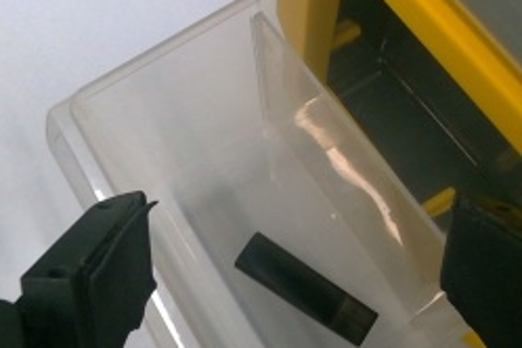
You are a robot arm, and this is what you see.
I'm about to grab the black rectangular bar @ (267, 263). How wide is it in millimetres?

16 mm

Need depth of the black rectangular bar @ (267, 263) from the camera. In millimetres, please.

190 mm

What's the end-to-end length of the black rectangular bar @ (267, 263) in millimetres?

60 mm

